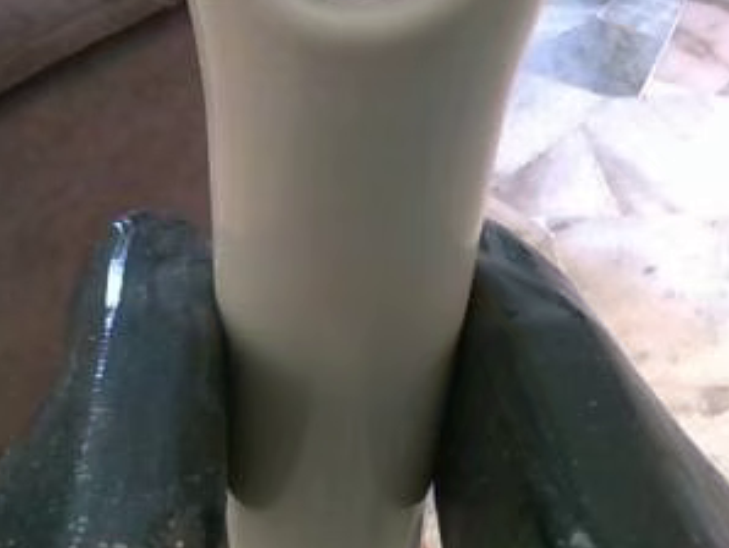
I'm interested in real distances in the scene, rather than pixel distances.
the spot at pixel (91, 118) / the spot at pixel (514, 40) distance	800 mm
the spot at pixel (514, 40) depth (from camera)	66 mm
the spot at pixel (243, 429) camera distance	85 mm
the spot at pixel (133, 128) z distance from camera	853 mm
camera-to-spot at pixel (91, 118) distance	821 mm
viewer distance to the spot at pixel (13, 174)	789 mm
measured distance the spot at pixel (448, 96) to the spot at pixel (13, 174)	783 mm
